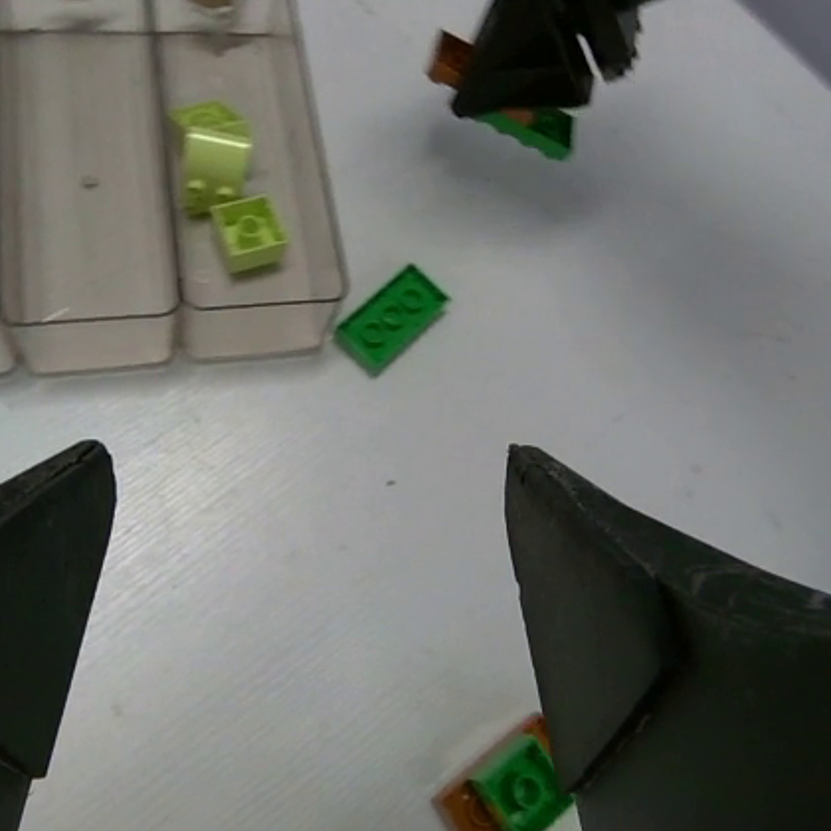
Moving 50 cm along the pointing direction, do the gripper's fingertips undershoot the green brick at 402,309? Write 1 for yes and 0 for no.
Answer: 0
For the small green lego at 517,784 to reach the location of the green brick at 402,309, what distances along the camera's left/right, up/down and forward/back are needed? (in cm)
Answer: Left 4.2 cm / up 21.4 cm / forward 9.7 cm
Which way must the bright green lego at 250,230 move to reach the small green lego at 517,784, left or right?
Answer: Right
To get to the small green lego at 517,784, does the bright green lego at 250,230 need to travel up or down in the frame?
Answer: Down
